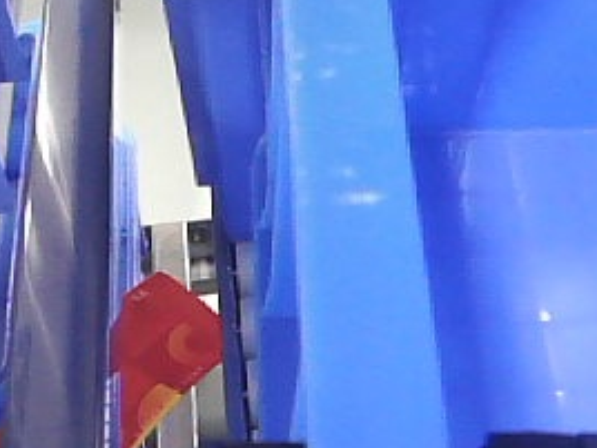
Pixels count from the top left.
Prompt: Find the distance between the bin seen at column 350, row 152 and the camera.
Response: 151 mm.

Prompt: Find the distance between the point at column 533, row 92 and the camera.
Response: 346 mm.

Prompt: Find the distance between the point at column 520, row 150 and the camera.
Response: 358 mm.

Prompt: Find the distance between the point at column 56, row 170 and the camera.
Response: 528 mm.

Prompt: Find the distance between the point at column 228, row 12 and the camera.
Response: 355 mm.

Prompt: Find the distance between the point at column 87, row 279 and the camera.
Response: 493 mm.

